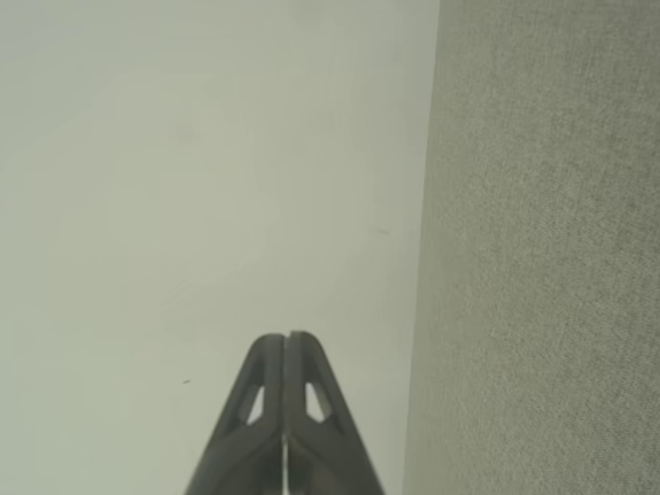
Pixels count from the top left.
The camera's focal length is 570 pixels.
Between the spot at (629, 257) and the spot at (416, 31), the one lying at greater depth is the spot at (416, 31).
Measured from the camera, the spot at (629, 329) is 191mm away.
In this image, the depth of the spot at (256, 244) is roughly 550mm.
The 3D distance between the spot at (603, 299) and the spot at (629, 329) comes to 18mm.
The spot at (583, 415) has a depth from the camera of 215mm.
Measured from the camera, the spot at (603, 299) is 206mm away.
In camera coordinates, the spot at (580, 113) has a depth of 224mm.
